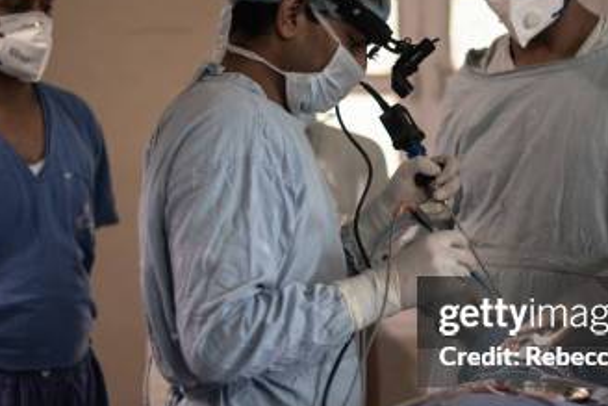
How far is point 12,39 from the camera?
248 centimetres

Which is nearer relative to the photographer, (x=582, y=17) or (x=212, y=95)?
(x=212, y=95)

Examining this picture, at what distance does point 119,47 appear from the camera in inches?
138

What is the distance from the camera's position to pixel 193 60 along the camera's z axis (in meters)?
3.46

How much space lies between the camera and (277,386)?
161cm

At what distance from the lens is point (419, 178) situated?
1.75 meters

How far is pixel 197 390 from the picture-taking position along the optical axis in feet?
5.42

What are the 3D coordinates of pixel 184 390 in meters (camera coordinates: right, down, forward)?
(-0.17, 0.26, 1.68)

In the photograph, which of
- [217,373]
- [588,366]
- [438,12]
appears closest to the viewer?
[217,373]

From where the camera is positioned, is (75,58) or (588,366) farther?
(75,58)

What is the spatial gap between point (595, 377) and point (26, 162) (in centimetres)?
121

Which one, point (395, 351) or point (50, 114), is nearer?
point (50, 114)

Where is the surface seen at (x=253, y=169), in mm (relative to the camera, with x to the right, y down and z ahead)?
(-65, -43, 1552)

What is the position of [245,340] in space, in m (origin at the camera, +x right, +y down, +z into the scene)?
(-0.07, 0.17, 1.49)

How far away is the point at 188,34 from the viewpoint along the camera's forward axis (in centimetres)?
345

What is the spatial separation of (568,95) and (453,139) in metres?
0.25

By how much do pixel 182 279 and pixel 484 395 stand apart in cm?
40

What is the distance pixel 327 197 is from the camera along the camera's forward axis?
5.62 ft

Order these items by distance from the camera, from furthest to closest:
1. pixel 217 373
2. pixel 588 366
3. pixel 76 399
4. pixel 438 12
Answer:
pixel 438 12 → pixel 76 399 → pixel 588 366 → pixel 217 373

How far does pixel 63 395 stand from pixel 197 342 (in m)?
0.97

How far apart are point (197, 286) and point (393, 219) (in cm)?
41

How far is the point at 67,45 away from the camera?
11.6ft

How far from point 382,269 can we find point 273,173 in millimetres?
201
